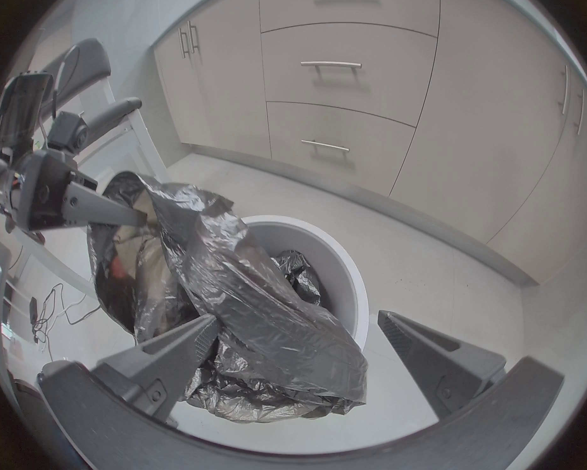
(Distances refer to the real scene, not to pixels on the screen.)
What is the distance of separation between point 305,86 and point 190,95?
624mm

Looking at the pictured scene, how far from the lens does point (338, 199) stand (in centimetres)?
63.0

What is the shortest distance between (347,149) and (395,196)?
208mm

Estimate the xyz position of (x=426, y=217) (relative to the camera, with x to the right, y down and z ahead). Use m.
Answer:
(0.464, -0.060, 0.473)

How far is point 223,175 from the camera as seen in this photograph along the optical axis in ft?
2.548

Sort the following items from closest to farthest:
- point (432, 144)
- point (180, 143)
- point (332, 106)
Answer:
point (432, 144) → point (332, 106) → point (180, 143)

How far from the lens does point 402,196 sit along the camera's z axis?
435 mm

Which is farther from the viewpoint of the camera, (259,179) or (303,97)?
(259,179)

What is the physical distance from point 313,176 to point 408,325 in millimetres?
643

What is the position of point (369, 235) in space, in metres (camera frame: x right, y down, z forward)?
(0.252, 0.000, 0.519)

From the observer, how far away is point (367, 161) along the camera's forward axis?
427 mm

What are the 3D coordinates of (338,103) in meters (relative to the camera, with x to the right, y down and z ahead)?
(0.119, -0.344, 0.350)

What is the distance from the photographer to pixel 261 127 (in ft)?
1.735

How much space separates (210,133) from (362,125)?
2.335 feet

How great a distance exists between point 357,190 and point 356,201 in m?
0.051

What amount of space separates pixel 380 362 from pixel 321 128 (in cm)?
63.2

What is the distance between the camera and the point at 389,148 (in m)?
0.364

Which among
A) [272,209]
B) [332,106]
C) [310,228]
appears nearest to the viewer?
[310,228]

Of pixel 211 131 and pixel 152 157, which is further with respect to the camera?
pixel 211 131

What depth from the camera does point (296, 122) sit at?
45.3 centimetres

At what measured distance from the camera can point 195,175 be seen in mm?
794

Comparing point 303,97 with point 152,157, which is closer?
point 152,157

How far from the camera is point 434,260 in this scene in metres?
0.444
